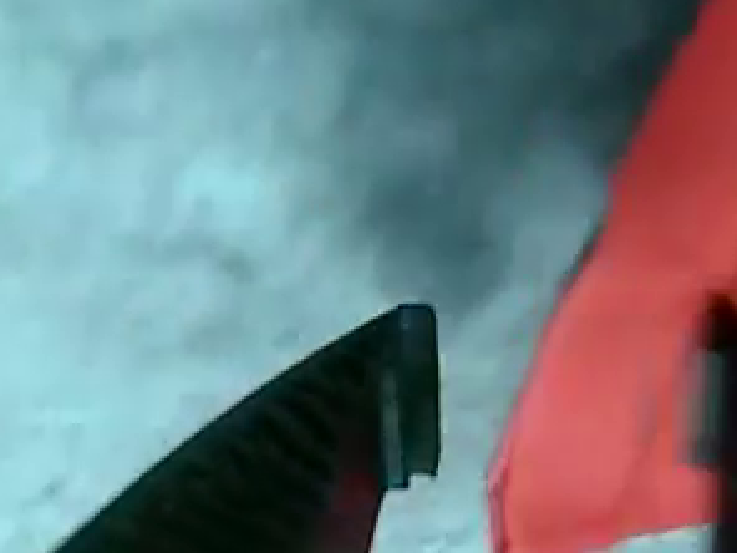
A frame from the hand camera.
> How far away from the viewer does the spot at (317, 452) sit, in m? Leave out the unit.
0.107
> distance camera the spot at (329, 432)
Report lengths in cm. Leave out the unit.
10.9
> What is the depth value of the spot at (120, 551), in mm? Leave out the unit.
96
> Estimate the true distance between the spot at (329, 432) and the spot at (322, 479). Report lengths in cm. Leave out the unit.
0.6
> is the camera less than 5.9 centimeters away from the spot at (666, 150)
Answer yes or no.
no
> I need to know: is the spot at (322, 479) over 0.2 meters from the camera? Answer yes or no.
no
